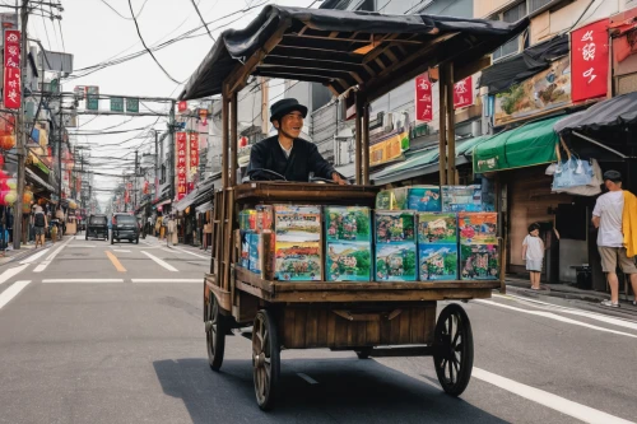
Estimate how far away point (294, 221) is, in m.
4.438
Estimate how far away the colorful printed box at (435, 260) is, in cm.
464.8
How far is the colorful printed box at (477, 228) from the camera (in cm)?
473.4
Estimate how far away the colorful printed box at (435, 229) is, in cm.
467.6
